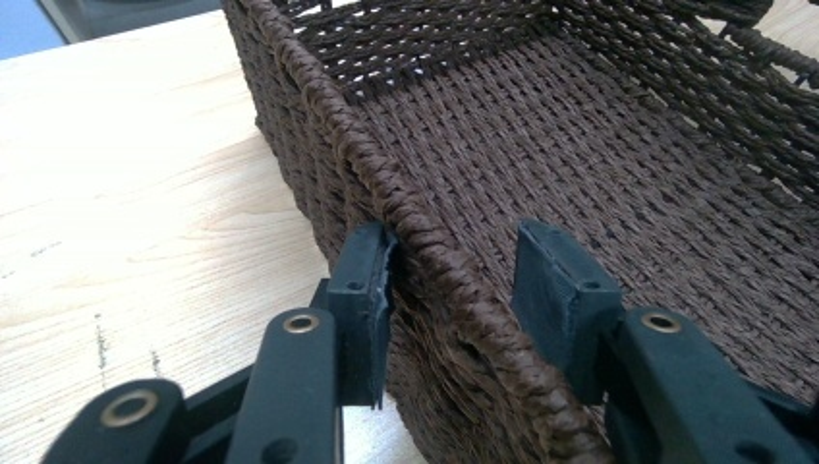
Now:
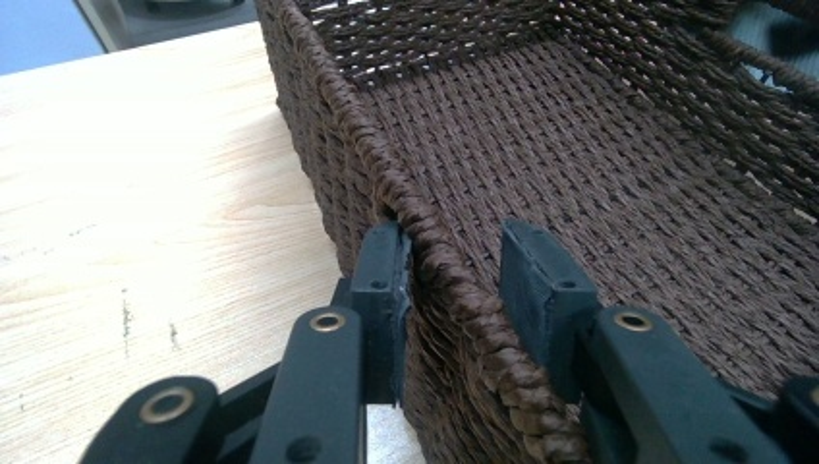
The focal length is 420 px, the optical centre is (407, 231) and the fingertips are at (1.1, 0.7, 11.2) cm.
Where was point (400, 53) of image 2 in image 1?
[391, 57]
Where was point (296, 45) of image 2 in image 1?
[278, 57]
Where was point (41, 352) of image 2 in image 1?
[7, 391]
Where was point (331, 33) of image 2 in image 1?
[314, 42]
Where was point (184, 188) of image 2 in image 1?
[158, 197]
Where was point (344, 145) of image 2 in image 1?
[334, 153]
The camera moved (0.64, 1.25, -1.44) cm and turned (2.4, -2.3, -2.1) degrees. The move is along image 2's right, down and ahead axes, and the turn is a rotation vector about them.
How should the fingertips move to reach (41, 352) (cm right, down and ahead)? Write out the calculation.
Match in image 1: (7, 391)
Lens distortion: small
Without the rotation = (7, 391) rotated by (-2.4, 2.3, 2.1) degrees = (26, 391)
Parallax in y = 391 - 352 = 39 px
Pixels from centre = 391 - 231 = 160 px
Depth = (focal length × move down - pixels from centre × move ahead) / parallax = (420 × 1.25 - 160 × (-1.44)) / 39 = (525 - (-230.4)) / 39 = 755.4 / 39 = 19.4 cm
Right of the camera ≈ -17.1 cm
Down from the camera ≈ 5.7 cm
Offset = (right, down, depth) - fingertips = (-17.1, 5.7, 19.4) - (1.1, 0.7, 11.2) = (-18.2, 5.0, 8.2) cm
Between the fingers? no
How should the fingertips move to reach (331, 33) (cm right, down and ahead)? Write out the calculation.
Match in image 1: (314, 42)
Lens distortion: too large to triangulate
Depth by eye ≈ 27.7 cm
Right of the camera = (x - centre x) × depth / focal length = (331 - 407) × 27.7 / 420 = -5.0 cm
Down from the camera = (y - centre y) × depth / focal length = (33 - 231) × 27.7 / 420 = -13.1 cm
Offset = (right, down, depth) - fingertips = (-5.0, -13.1, 27.7) - (1.1, 0.7, 11.2) = (-6.1, -13.8, 16.5) cm
Between the fingers? no
